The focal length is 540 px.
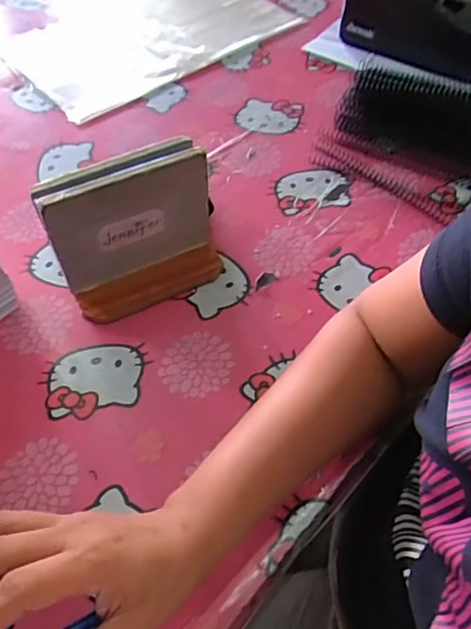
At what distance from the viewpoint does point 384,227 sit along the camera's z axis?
0.577 metres

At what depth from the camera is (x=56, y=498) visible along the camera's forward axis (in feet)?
1.341

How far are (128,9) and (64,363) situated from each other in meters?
0.646

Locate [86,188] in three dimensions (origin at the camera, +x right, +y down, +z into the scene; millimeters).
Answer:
(-123, -104, 443)

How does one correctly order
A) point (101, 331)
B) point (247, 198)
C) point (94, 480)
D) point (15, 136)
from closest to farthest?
1. point (94, 480)
2. point (101, 331)
3. point (247, 198)
4. point (15, 136)

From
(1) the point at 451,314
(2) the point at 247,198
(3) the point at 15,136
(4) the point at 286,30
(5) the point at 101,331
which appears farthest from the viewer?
(4) the point at 286,30

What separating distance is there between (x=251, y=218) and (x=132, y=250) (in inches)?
5.58

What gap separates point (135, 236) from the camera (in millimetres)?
499

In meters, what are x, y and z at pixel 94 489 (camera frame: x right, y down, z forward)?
(-0.110, 0.137, 0.413)

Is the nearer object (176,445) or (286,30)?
(176,445)

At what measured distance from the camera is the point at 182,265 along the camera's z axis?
0.536 m

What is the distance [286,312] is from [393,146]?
0.271m

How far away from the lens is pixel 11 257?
1.817ft

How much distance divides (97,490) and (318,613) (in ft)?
0.750

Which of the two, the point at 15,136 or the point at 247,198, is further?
the point at 15,136

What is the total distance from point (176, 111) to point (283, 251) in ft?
0.890

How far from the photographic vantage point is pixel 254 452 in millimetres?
338

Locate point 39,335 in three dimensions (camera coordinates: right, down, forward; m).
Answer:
(-0.183, 0.020, 0.498)

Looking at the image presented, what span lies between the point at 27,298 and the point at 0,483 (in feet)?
0.604

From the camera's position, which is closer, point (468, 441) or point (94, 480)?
point (468, 441)

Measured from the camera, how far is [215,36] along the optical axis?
0.798 meters

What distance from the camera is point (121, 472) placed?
421 mm

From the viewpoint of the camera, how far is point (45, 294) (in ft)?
1.719
